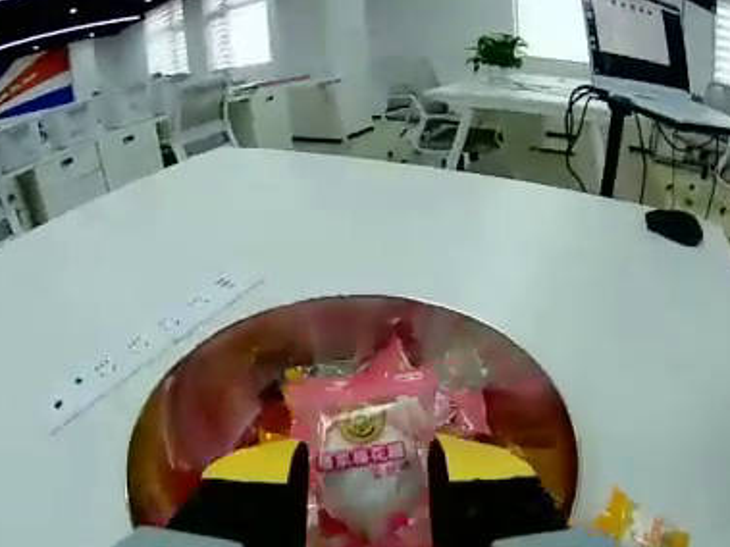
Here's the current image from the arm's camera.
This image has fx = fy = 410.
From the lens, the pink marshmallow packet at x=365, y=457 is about 16.9 cm away.
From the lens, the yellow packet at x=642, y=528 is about 15.1 cm away.
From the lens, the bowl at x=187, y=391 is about 19.8 cm away.
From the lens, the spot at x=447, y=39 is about 411.2 cm away.
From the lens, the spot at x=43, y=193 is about 156.2 cm away.
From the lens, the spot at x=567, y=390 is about 27.7 cm away.
